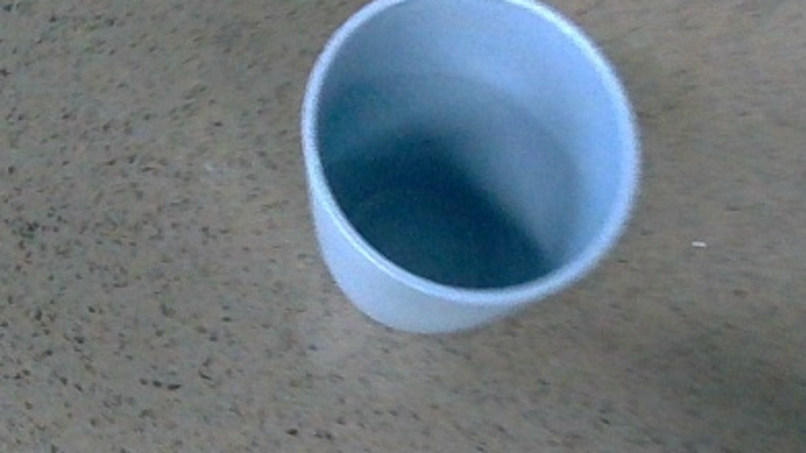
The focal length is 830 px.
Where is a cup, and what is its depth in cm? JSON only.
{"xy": [470, 137], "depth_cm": 25.2}
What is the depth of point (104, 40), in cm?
27.6
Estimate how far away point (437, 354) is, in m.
0.278
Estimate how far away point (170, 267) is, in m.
0.264
